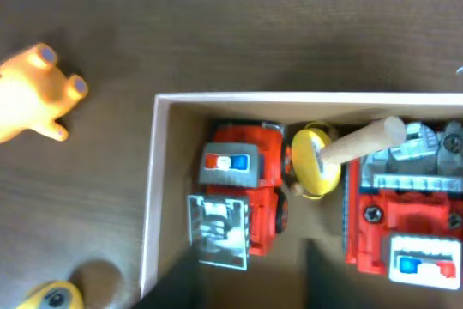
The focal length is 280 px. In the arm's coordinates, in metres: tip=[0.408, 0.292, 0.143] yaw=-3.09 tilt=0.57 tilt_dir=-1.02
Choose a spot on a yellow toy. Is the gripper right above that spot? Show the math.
Yellow toy: at (25, 94)
Going straight down, the gripper lands at: (297, 205)
Error right in the picture ≈ -0.257 m
Error up in the picture ≈ 0.103 m
Picture right, in the arm's axes = (cos(yaw), sin(yaw)) = (cos(-3.09), sin(-3.09)) = (-0.999, -0.052)
Picture up, in the arm's axes = (-sin(yaw), cos(yaw)) = (0.052, -0.999)
Move = error right × picture right + error up × picture up = -0.257 × (-0.999, -0.052) + 0.103 × (0.052, -0.999) = (0.262, -0.090) m
Target = tip + move = (0.408, 0.292) + (0.262, -0.090) = (0.670, 0.202) m
Length of the move = √(0.262² + (-0.090)²) = 0.277 m
Lined up (within 0.02 m)? 0.277 ≥ 0.02, so no
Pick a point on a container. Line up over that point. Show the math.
Container: at (268, 287)
Going straight down, the gripper lands at: (297, 205)
Error right in the picture ≈ -0.025 m
Error up in the picture ≈ -0.072 m
Picture right, in the arm's axes = (cos(yaw), sin(yaw)) = (cos(-3.09), sin(-3.09)) = (-0.999, -0.052)
Picture up, in the arm's axes = (-sin(yaw), cos(yaw)) = (0.052, -0.999)
Move = error right × picture right + error up × picture up = -0.025 × (-0.999, -0.052) + (-0.072) × (0.052, -0.999) = (0.021, 0.073) m
Target = tip + move = (0.408, 0.292) + (0.021, 0.073) = (0.429, 0.365) m
Length of the move = √(0.021² + 0.073²) = 0.076 m
Lined up to begin with (within 0.02 m)? 0.076 ≥ 0.02, so no
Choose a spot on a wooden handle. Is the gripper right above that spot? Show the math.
Wooden handle: at (382, 134)
Going straight down, the gripper lands at: (297, 205)
Error right in the picture ≈ 0.055 m
Error up in the picture ≈ 0.048 m
Picture right, in the arm's axes = (cos(yaw), sin(yaw)) = (cos(-3.09), sin(-3.09)) = (-0.999, -0.052)
Picture up, in the arm's axes = (-sin(yaw), cos(yaw)) = (0.052, -0.999)
Move = error right × picture right + error up × picture up = 0.055 × (-0.999, -0.052) + 0.048 × (0.052, -0.999) = (-0.052, -0.051) m
Target = tip + move = (0.408, 0.292) + (-0.052, -0.051) = (0.356, 0.241) m
Length of the move = √((-0.052)² + (-0.051)²) = 0.073 m
Lined up (within 0.02 m)? 0.073 ≥ 0.02, so no
